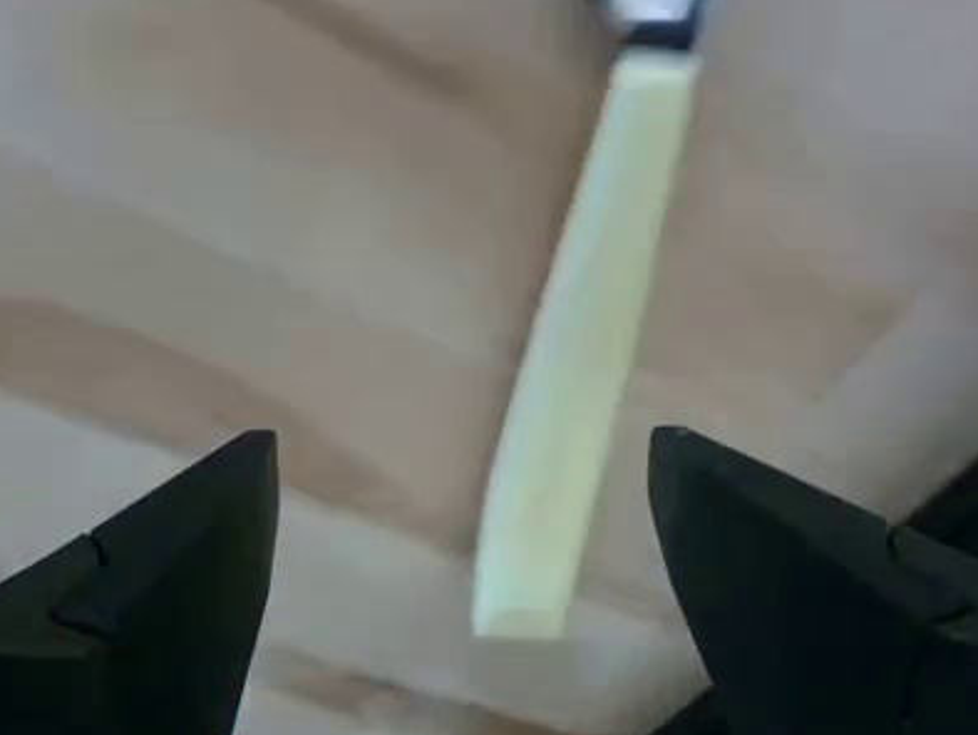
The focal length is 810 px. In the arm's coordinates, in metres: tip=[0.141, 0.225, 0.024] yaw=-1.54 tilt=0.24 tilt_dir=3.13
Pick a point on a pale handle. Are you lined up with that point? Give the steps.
Pale handle: pixel (549, 460)
Going straight down, the gripper lands at: (470, 336)
Offset right in the picture ≈ 0.014 m
Offset up in the picture ≈ -0.021 m
Picture right, in the arm's axes = (cos(yaw), sin(yaw)) = (cos(-1.54), sin(-1.54)) = (0.031, -1.000)
Picture up, in the arm's axes = (-sin(yaw), cos(yaw)) = (1.000, 0.031)
Move = offset right * picture right + offset up * picture up = 0.014 * (0.031, -1.000) + (-0.021) * (1.000, 0.031) = (-0.021, -0.015) m
New position = tip + move = (0.141, 0.225) + (-0.021, -0.015) = (0.120, 0.210) m
Length of the move = sqrt((-0.021)^2 + (-0.015)^2) = 0.026 m
Lined up (within 0.02 m)? 0.026 >= 0.02, so no
